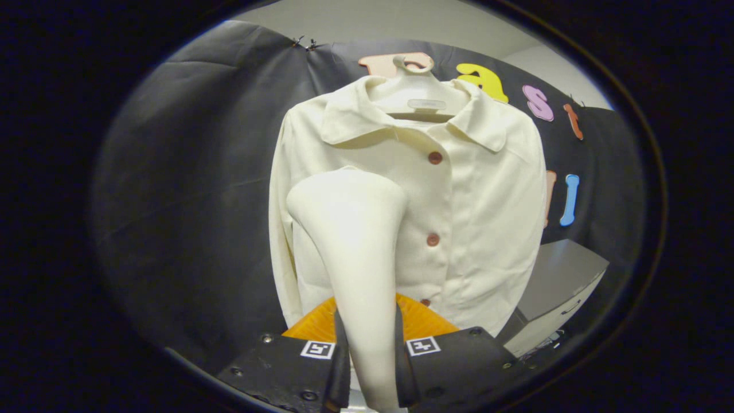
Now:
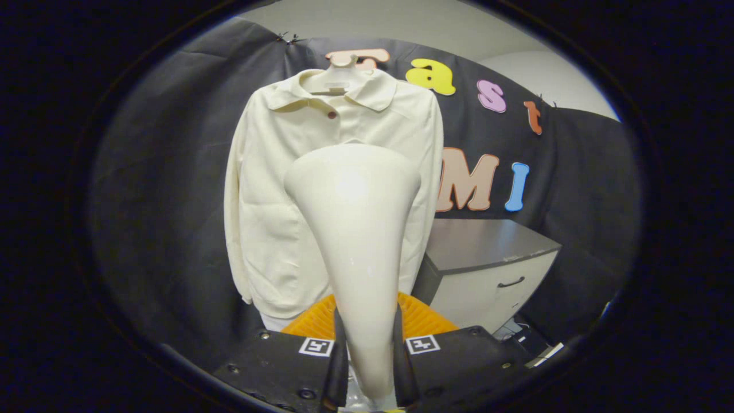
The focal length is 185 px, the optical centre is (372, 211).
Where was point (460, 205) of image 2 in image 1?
hidden
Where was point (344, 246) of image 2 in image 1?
moved
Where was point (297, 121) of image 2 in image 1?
[378, 166]
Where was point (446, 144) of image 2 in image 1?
hidden
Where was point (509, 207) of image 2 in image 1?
[563, 222]
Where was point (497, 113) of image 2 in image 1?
[547, 122]
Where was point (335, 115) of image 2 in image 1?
[440, 157]
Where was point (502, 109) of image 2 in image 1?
[551, 117]
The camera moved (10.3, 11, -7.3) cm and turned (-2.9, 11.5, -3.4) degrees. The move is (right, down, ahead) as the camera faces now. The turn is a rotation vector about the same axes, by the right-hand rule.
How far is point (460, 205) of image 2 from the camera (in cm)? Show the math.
Same point in image 1: hidden, so can't triangulate
Depth by eye ≈ 74.0 cm
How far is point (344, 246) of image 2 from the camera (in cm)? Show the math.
Same point in image 1: it moved, so can't triangulate
Depth by eye ≈ 10.2 cm
